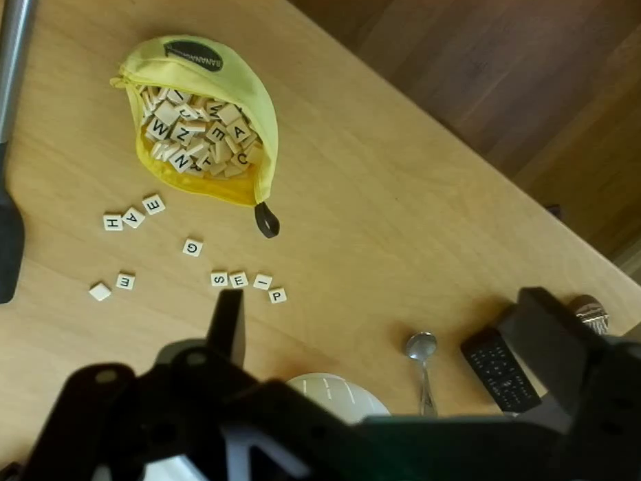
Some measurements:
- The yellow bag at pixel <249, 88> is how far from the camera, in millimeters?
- 452 mm
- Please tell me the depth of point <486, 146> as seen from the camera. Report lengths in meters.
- 1.456 m
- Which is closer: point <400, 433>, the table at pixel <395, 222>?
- Point <400, 433>
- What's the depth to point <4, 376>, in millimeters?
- 636 mm
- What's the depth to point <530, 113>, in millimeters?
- 1421 mm
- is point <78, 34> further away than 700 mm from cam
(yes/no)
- No
